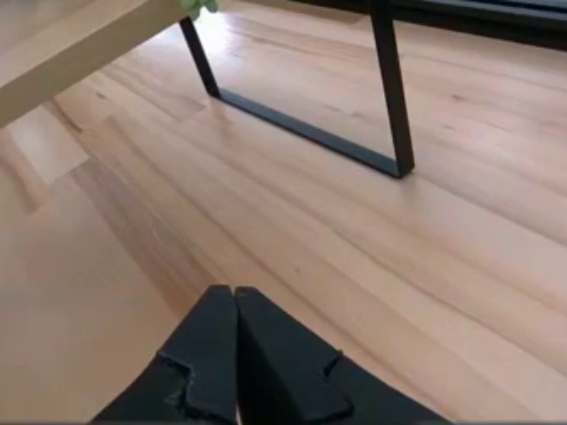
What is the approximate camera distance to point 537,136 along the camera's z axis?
307 mm

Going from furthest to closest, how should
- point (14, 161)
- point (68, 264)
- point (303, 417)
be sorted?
point (14, 161), point (68, 264), point (303, 417)

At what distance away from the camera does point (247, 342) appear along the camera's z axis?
8.3 cm

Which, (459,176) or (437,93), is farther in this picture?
(437,93)

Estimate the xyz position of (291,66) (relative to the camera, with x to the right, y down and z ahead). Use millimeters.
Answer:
(5, -115, 443)

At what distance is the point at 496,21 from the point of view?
0.394 meters

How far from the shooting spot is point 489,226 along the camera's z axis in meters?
0.269

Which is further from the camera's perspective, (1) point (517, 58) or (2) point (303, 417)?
(1) point (517, 58)

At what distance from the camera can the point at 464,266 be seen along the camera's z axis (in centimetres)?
25.4

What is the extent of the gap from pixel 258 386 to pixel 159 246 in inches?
9.51

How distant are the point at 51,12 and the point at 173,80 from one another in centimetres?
27.5

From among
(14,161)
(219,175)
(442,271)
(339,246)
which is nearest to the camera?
(442,271)

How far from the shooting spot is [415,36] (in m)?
0.425

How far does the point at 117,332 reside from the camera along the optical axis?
0.269 m

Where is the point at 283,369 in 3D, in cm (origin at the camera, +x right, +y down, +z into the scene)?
(0.0, 2.0, 7.2)

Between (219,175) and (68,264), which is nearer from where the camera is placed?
(68,264)

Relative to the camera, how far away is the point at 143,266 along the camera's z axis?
0.302 m

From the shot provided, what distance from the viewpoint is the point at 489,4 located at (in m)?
0.397

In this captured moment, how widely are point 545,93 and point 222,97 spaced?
21.6 centimetres

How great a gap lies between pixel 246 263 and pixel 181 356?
0.700 feet

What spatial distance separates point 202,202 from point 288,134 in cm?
7.7

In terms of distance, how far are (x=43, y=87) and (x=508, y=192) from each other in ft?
0.712

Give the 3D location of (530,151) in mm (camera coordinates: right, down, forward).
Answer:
(121, -30, 300)
